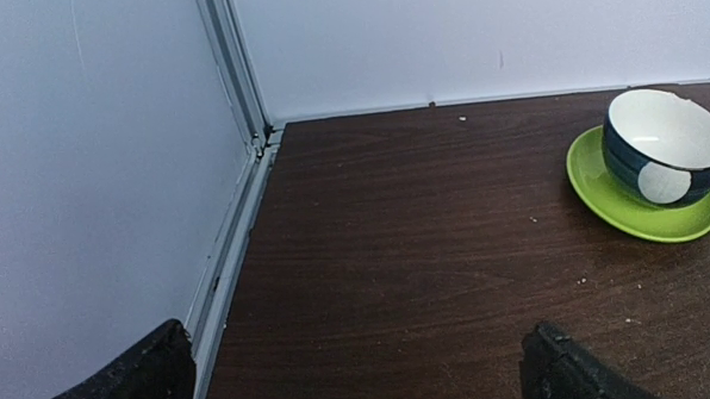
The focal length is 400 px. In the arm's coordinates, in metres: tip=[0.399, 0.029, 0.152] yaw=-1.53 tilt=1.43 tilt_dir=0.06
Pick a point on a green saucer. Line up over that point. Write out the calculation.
Green saucer: at (654, 224)
Spot straight below the gripper: below the picture
Offset right in the picture ≈ 0.212 m
Offset up in the picture ≈ 0.125 m
Picture right, in the arm's axes = (cos(yaw), sin(yaw)) = (cos(-1.53), sin(-1.53)) = (0.041, -0.999)
Picture up, in the arm's axes = (-sin(yaw), cos(yaw)) = (0.999, 0.041)
Move = offset right · picture right + offset up · picture up = 0.212 · (0.041, -0.999) + 0.125 · (0.999, 0.041) = (0.134, -0.207) m
Goal = tip + move = (0.399, 0.029) + (0.134, -0.207) = (0.533, -0.178) m
Length of the move = √(0.134² + (-0.207)²) = 0.247 m
Lined up to begin with (within 0.02 m)? 0.247 ≥ 0.02, so no
